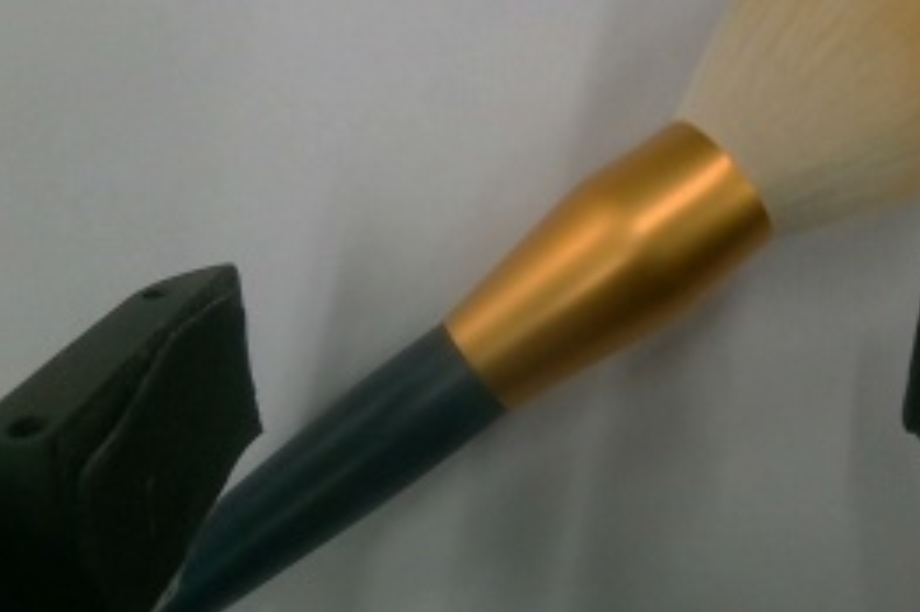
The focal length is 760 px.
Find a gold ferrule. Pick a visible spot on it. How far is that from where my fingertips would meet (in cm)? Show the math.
Where the fingertips would meet: pixel (566, 299), depth ~ 11.4 cm
Gold ferrule: pixel (655, 222), depth ~ 10.2 cm
Forward = object depth - fingertip depth = 10.2 - 11.4 = -1.2 cm
Right of the fingertips ~ 1.1 cm
Down from the fingertips ~ -1.1 cm
Total distance = sqrt(forward**2 + right**2 + down**2) = sqrt((-1.2)**2 + 1.1**2 + (-1.1)**2) = 2.0 cm
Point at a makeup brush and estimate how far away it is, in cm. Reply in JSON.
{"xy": [851, 92], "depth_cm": 9.5}
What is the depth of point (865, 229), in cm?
13.0
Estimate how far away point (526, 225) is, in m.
0.130
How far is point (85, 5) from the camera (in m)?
0.133
